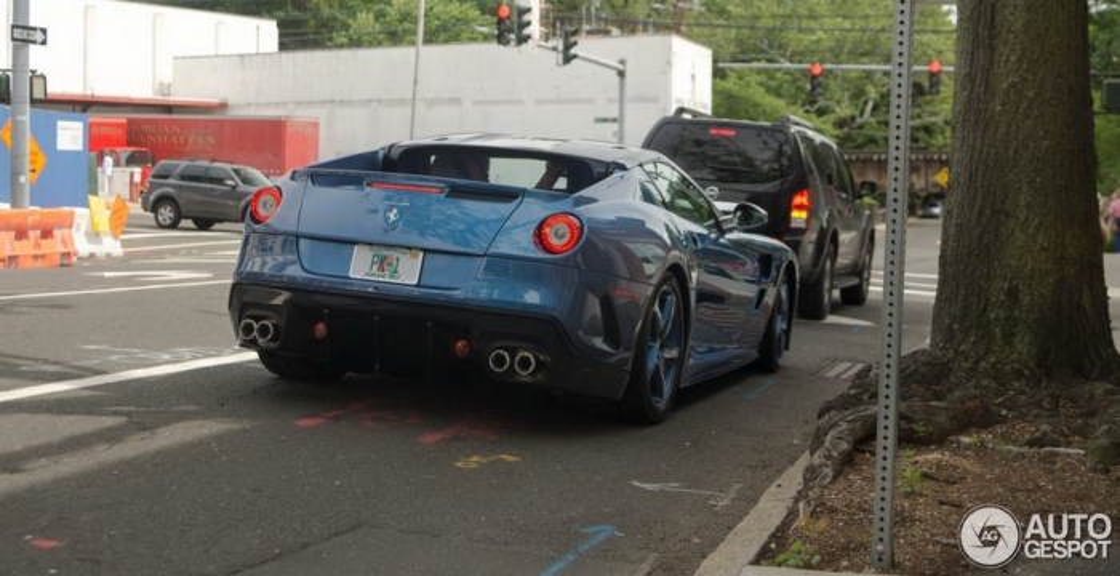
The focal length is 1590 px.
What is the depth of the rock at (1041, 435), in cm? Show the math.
Opposite edges: (1024, 439), (1064, 439)
Actual span ≈ 16.5 cm
Apparent span = 1064 - 1024 = 40 px
Distance from the camera = focal length * actual span / apparent span = 1590 * 16.5 / 40 = 655.9 cm
